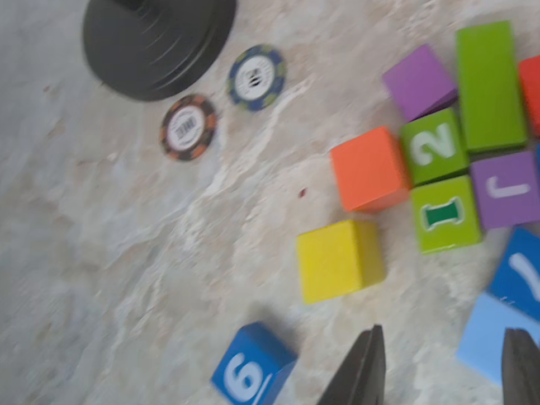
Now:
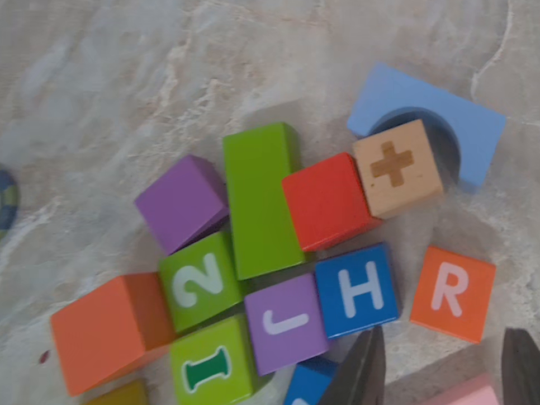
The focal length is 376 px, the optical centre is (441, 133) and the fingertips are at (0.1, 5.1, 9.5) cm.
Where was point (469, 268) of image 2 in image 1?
out of view
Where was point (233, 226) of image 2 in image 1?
[462, 105]
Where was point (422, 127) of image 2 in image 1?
out of view
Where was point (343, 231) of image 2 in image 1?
out of view
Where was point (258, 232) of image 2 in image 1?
[485, 110]
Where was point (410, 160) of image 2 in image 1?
out of view
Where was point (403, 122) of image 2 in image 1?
out of view
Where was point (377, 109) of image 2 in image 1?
out of view
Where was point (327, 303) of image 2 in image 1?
out of view
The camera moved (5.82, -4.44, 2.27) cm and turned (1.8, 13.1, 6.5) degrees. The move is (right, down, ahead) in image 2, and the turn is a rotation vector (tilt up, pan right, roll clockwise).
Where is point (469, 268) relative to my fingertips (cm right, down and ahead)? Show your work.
Same point in image 1: out of view, so can't triangulate
Estimated depth ≈ 15.8 cm
Right of the camera ≈ 1.2 cm
Down from the camera ≈ 5.3 cm
From the fingertips = (right, down, depth) - fingertips = (1.2, 5.3, 15.8) - (0.1, 5.1, 9.5) = (1.1, 0.2, 6.3) cm
Would the fingertips close on that exact spot? no
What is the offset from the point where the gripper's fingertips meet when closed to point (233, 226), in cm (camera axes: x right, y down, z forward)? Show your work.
Same point in image 1: (462, 105)
Lens distortion: small
Without the rotation = (462, 105) rotated by (-1.8, -13.1, -6.5) degrees = (373, 119)
Disparity in x = 373 - 233 = 140 px
Pixels from centre = 373 - 441 = -68 px
Depth = (focal length × move right - pixels from centre × move ahead) / disparity = (376 × 5.82 - (-68) × 2.27) / 140 = (2188.32 - (-154.36)) / 140 = 2342.68 / 140 = 16.7 cm
Right of the camera ≈ -9.2 cm
Down from the camera ≈ 3.8 cm
From the fingertips = (right, down, depth) - fingertips = (-9.2, 3.8, 16.7) - (0.1, 5.1, 9.5) = (-9.3, -1.3, 7.2) cm
Would the fingertips close on that exact spot? no
